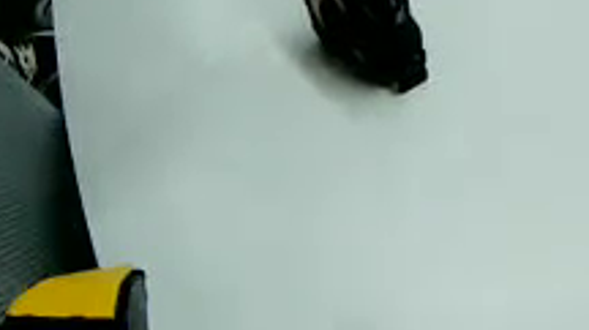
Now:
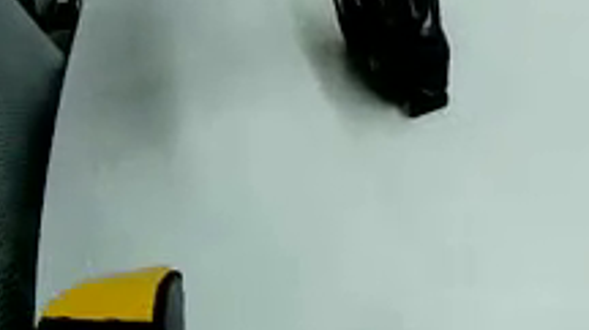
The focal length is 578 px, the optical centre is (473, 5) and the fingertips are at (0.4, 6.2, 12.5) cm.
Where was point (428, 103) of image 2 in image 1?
[412, 80]
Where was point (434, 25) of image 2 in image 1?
[405, 13]
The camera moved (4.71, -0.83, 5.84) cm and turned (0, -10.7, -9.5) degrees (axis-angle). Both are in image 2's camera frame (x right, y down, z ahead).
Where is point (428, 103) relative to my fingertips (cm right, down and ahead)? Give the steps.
In image 1: (412, 80)
Lens distortion: small
With the camera's turn undone = (412, 80) rotated by (0, 10.7, 9.5) degrees = (508, 78)
Shift in x = 508 - 428 = 80 px
Pixels from centre = 508 - 473 = 35 px
Depth = (focal length × move right - pixels from centre × move ahead) / shift = (578 × 4.71 - 35 × 5.84) / 80 = (2722.38 - 204.4) / 80 = 2517.98 / 80 = 31.5 cm
Right of the camera = (x - centre x) × depth / focal length = (428 - 473) × 31.5 / 578 = -2.5 cm
Down from the camera = (y - centre y) × depth / focal length = (103 - 5) × 31.5 / 578 = 5.3 cm
From the fingertips = (right, down, depth) - fingertips = (-2.5, 5.3, 31.5) - (0.4, 6.2, 12.5) = (-2.9, -0.9, 19.0) cm
Between the fingers? no
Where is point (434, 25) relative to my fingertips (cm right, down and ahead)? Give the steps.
In image 1: (405, 13)
Lens distortion: small
With the camera's turn undone = (405, 13) rotated by (0, 10.7, 9.5) degrees = (512, 11)
Shift in x = 512 - 434 = 78 px
Pixels from centre = 512 - 473 = 39 px
Depth = (focal length × move right - pixels from centre × move ahead) / shift = (578 × 4.71 - 39 × 5.84) / 78 = (2722.38 - 227.76) / 78 = 2494.62 / 78 = 32.0 cm
Right of the camera = (x - centre x) × depth / focal length = (434 - 473) × 32.0 / 578 = -2.2 cm
Down from the camera = (y - centre y) × depth / focal length = (25 - 5) × 32.0 / 578 = 1.1 cm
From the fingertips = (right, down, depth) - fingertips = (-2.2, 1.1, 32.0) - (0.4, 6.2, 12.5) = (-2.6, -5.1, 19.5) cm
Between the fingers? no
